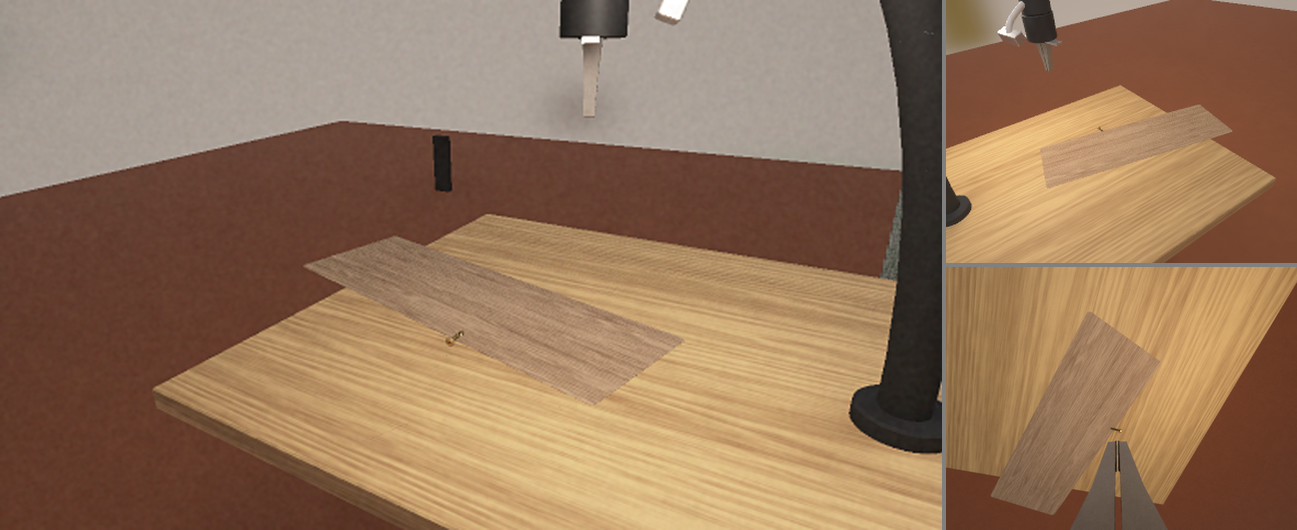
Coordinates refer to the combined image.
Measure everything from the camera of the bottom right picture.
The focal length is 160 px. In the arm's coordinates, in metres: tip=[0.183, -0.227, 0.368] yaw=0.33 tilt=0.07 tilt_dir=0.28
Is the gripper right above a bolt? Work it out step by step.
Bolt: pixel (1119, 430)
Where the gripper would land: (1108, 372)
Gap right in the image ≈ 0.024 m
Gap up in the image ≈ -0.157 m
Image right, in the arm's axes = (cos(yaw), sin(yaw)) = (cos(0.33), sin(0.33)) = (0.946, 0.324)
Image up, in the arm's axes = (-sin(yaw), cos(yaw)) = (-0.324, 0.946)
Move = gap right * image right + gap up * image up = 0.024 * (0.946, 0.324) + (-0.157) * (-0.324, 0.946) = (0.074, -0.141) m
Target = tip + move = (0.183, -0.227) + (0.074, -0.141) = (0.257, -0.368) m
Distance to move = sqrt(0.074^2 + (-0.141)^2) = 0.159 m
Lined up (within 0.02 m)? 0.159 >= 0.02, so no
